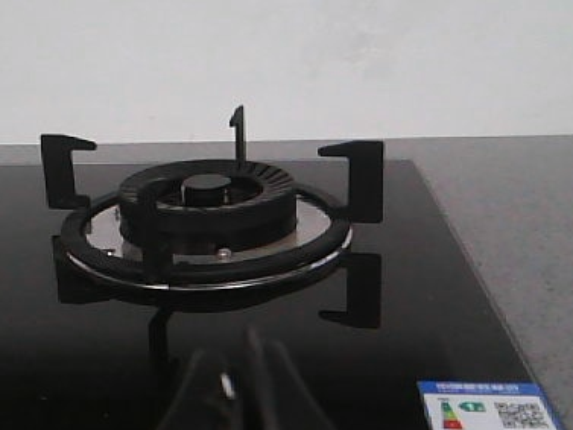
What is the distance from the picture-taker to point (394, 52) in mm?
701

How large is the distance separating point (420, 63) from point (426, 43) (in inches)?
0.73

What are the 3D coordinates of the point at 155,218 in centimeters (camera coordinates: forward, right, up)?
(40.9, -7.2, -0.2)

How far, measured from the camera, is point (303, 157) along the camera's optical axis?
2.144ft

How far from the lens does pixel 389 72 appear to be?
708 mm

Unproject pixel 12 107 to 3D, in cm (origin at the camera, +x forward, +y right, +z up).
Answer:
(72.5, -27.2, 10.7)

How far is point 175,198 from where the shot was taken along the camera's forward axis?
459 mm

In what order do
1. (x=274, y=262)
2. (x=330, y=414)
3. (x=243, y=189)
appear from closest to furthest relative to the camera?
(x=330, y=414) → (x=274, y=262) → (x=243, y=189)

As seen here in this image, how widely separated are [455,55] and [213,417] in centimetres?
65.5

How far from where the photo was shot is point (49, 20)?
2.273 feet

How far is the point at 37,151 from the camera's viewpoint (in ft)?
2.291

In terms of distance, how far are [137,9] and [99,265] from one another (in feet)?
1.189

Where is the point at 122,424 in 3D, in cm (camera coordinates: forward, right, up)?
(28.1, -6.2, -7.9)

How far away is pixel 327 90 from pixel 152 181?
0.300 metres

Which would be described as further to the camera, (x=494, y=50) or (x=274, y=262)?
(x=494, y=50)

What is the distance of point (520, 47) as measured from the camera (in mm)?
698

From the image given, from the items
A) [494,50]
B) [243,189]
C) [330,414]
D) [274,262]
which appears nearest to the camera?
[330,414]

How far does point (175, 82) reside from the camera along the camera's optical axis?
0.714 meters

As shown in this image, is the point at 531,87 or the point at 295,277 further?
the point at 531,87

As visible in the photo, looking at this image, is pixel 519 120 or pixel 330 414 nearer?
pixel 330 414

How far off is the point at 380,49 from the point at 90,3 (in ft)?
0.898

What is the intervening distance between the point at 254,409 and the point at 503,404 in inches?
8.79

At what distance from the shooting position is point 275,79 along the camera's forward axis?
2.335ft
